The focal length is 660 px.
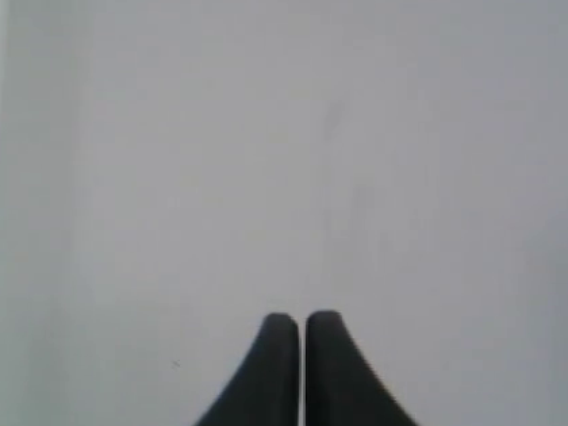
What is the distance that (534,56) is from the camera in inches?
20.84

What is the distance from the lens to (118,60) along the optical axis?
614mm

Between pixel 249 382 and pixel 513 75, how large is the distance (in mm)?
493

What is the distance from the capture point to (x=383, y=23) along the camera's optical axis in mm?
562

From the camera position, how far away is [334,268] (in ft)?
1.768

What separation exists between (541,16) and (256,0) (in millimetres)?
244

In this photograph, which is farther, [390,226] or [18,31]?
[18,31]

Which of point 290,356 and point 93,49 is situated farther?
point 93,49

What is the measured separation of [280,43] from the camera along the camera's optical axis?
0.580 m

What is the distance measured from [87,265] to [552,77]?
16.50 inches

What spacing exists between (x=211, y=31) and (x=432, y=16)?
195 mm

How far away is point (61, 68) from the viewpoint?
62.6 cm

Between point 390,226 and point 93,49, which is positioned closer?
point 390,226

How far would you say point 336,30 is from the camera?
571mm

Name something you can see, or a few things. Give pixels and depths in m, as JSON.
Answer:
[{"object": "bare pale wall", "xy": [445, 87], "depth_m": 0.541}]

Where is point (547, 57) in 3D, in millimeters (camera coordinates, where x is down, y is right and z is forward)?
(-125, 212, 527)

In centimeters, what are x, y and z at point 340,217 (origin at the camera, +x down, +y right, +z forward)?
(0.3, 4.6, 54.4)

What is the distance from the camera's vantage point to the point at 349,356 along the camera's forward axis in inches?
3.98
